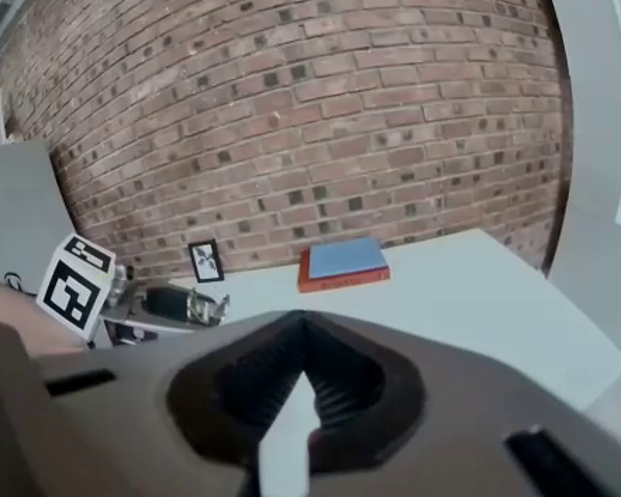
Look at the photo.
What's the range from the camera to the spot at pixel [323, 293] in inches? A rough figure will do. Number only. 23
How much distance separates the camera from the spot at pixel [286, 259] in inches? A rough figure will do. Number only. 29
hey which is further back, the spot at pixel [264, 292] or the spot at pixel [480, 283] spot at pixel [264, 292]
Judging by depth only, is the spot at pixel [190, 283] nearer to the viewer than the spot at pixel [352, 168]? Return a boolean. false
What's the camera's distance to the spot at pixel [456, 107] in inches? A rough figure will do. Number only. 19
Roughly how far is the spot at pixel [352, 168] from the spot at pixel [456, 107] in the actual scene in inches? A rough figure will do. Number only. 15
